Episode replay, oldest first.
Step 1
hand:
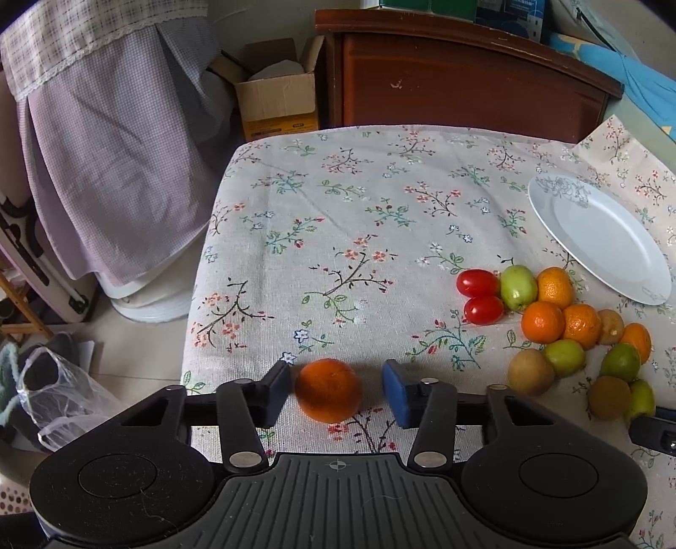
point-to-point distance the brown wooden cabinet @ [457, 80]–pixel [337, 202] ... 243 millimeters
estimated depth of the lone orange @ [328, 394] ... 138 millimeters
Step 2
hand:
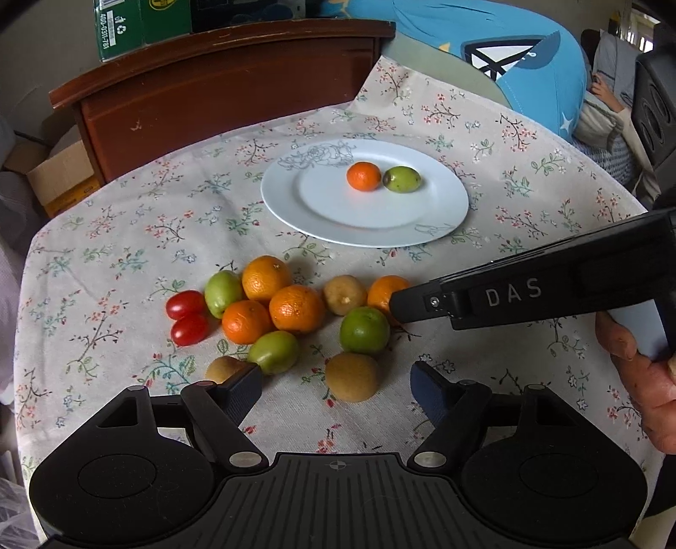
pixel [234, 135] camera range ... 375 millimeters
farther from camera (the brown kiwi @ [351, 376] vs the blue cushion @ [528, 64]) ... the blue cushion
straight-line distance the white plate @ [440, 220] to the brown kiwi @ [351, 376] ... 170 millimeters
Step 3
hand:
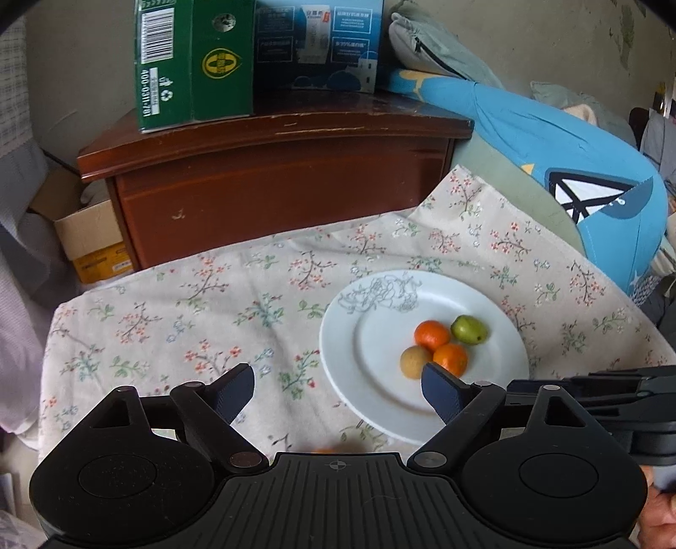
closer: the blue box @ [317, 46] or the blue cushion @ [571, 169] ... the blue cushion
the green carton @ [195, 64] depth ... 206 millimeters
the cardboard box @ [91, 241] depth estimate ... 369 millimeters
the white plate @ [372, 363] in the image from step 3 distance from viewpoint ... 271 millimeters
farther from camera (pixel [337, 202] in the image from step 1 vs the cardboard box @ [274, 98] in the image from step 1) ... the cardboard box @ [274, 98] in the image from step 1
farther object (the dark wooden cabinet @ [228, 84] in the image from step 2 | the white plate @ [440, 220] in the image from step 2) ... the dark wooden cabinet
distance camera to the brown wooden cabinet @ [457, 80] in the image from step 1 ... 312 millimeters
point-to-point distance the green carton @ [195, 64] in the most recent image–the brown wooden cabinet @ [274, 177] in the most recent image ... 160 millimeters
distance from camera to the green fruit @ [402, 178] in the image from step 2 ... 290 millimeters
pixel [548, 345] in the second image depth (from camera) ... 191 millimeters
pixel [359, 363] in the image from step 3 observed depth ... 266 millimeters
